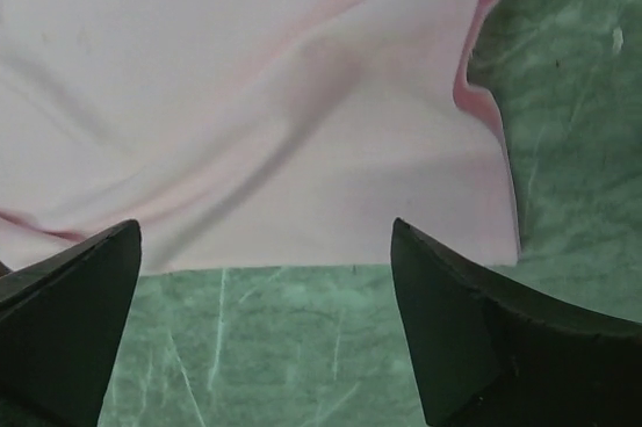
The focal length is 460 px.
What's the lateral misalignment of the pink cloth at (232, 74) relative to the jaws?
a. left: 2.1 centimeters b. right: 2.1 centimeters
a
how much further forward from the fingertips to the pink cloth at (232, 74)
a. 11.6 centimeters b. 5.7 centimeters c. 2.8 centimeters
a
